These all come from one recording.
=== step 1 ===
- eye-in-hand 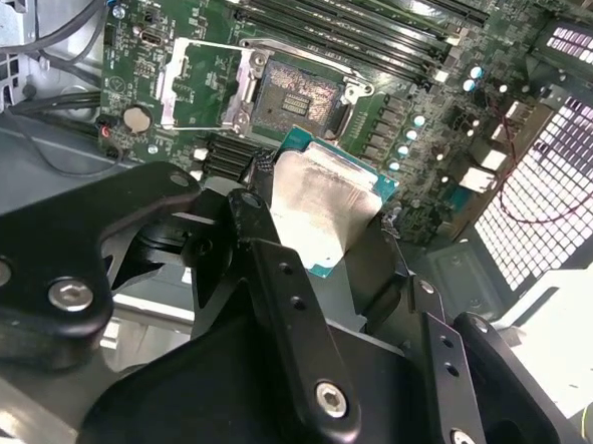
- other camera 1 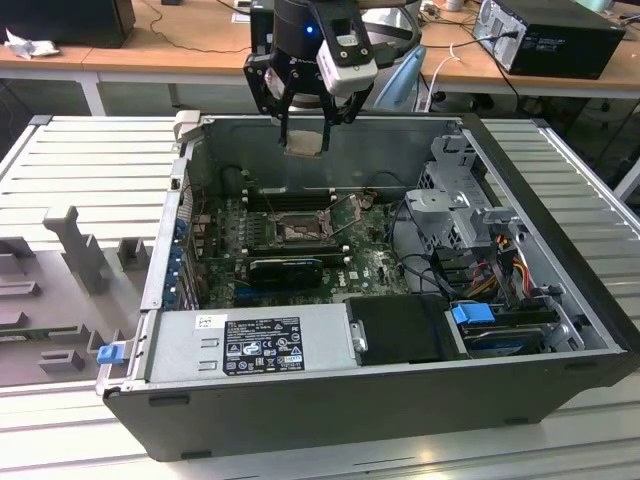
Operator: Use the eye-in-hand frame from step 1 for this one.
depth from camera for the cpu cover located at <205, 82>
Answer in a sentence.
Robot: The cpu cover located at <205, 82> sits 0.294 meters from the camera.
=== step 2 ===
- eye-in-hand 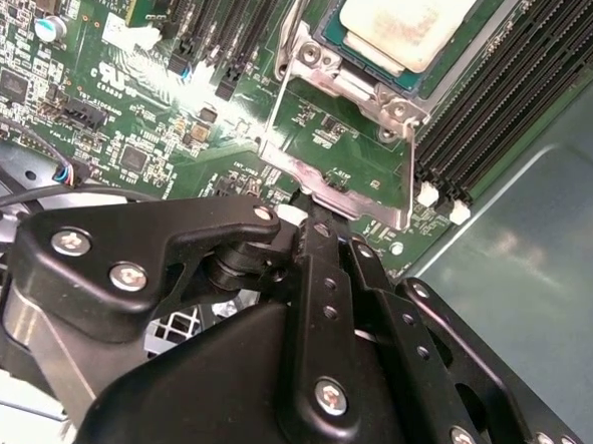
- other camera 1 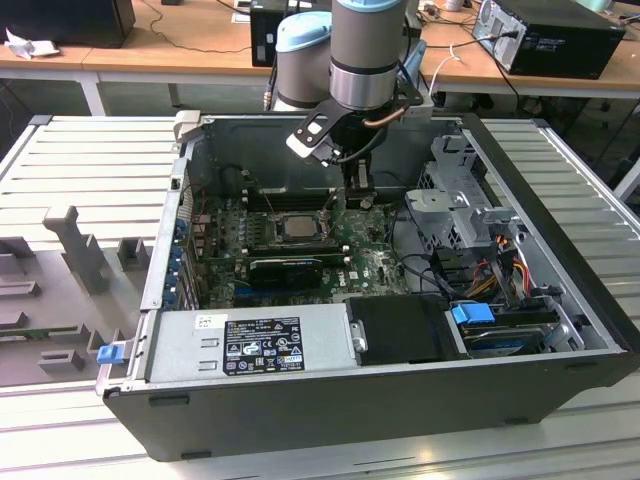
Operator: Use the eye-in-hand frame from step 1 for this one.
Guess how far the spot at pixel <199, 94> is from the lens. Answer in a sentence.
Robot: The estimated depth of the spot at pixel <199, 94> from the camera is 0.300 meters.
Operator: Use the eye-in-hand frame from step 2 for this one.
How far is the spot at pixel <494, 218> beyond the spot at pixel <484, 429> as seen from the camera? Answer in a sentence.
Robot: Subtracting the depth of the spot at pixel <484, 429> from that of the spot at pixel <494, 218> gives 0.105 meters.
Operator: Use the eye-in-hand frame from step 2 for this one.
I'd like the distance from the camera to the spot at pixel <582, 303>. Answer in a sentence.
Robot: Measured from the camera, the spot at pixel <582, 303> is 0.220 meters away.
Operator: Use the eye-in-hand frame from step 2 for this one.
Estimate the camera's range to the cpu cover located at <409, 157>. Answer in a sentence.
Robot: Looking through the camera, the cpu cover located at <409, 157> is about 0.191 meters away.
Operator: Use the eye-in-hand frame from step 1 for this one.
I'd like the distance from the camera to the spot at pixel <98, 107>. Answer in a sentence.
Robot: From where the picture was taken, the spot at pixel <98, 107> is about 0.323 meters away.
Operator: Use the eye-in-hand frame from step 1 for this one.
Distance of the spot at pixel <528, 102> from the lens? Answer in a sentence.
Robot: The z-distance from the camera to the spot at pixel <528, 102> is 0.288 meters.
